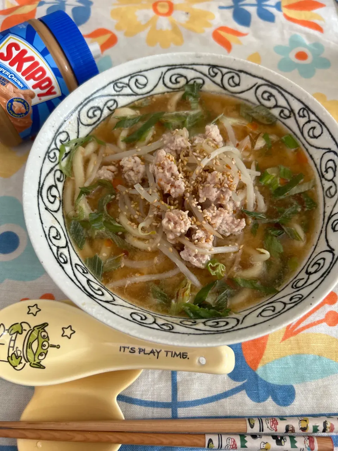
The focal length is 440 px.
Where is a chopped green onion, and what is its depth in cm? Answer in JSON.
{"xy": [203, 312], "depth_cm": 30.2}
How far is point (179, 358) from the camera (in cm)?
32.0
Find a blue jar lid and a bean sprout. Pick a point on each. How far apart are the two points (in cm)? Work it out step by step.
Blue jar lid: pixel (72, 44), depth ~ 36.1 cm
Bean sprout: pixel (143, 278), depth ~ 32.5 cm
Offset in the image plane ~ 19.6 cm
Depth offset = 36.1 - 32.5 = 3.6 cm
Straight-line distance = sqrt(offset in the image plane**2 + depth offset**2) = sqrt(19.6**2 + 3.6**2) = 19.9 cm
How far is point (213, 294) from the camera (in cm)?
31.8
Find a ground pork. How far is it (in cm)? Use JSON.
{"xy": [167, 174], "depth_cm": 32.5}
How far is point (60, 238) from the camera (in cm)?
31.8
